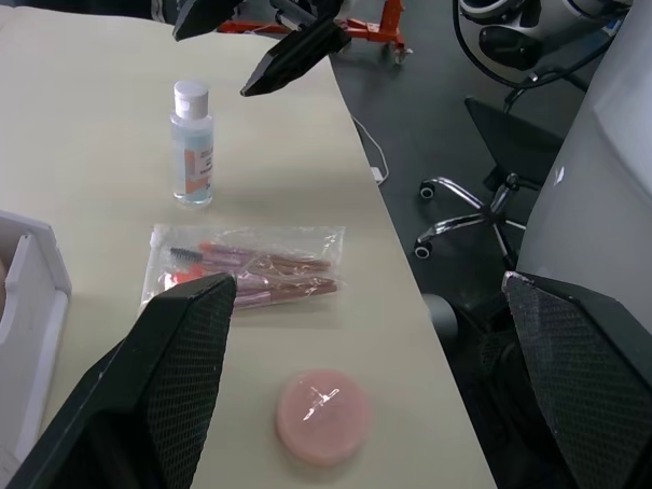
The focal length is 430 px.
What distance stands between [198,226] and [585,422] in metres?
0.308

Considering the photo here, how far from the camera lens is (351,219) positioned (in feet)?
1.242

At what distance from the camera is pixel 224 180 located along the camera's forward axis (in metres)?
0.382

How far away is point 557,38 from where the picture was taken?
0.329 meters

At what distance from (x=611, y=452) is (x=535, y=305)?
0.031m

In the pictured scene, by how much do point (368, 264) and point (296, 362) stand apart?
0.348ft

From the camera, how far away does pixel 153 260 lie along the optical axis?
30.9 cm

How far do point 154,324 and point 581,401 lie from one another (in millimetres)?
73

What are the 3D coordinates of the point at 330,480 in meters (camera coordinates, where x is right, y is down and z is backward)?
(0.002, 0.130, -0.232)

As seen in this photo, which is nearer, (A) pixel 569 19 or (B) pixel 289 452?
(B) pixel 289 452

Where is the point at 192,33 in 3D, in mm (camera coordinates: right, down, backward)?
(-97, -153, -307)

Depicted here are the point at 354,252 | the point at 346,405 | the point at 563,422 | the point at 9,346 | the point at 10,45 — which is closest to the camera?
the point at 563,422

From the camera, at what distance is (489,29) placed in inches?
13.82

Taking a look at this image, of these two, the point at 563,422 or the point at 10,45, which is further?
the point at 10,45

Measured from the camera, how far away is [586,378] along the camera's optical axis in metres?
0.069

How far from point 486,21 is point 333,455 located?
355 millimetres

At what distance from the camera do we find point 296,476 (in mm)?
231

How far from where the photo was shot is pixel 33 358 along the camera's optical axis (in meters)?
0.223

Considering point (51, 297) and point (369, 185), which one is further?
point (369, 185)

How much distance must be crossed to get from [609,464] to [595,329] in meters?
0.021

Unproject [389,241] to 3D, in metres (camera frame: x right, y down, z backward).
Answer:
(0.055, -0.002, -0.368)

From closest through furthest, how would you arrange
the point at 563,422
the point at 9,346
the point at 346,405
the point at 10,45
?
the point at 563,422 → the point at 9,346 → the point at 346,405 → the point at 10,45

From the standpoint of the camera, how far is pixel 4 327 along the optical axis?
0.649 feet
